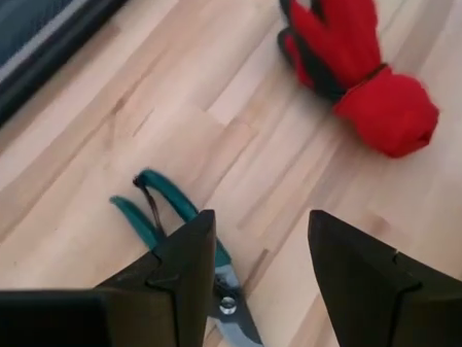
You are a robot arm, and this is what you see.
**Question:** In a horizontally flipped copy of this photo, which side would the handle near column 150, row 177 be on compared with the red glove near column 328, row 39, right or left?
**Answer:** right

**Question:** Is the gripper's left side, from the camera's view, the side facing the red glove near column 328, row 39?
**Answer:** no

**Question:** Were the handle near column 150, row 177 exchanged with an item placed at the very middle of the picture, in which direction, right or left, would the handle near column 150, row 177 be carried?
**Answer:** right

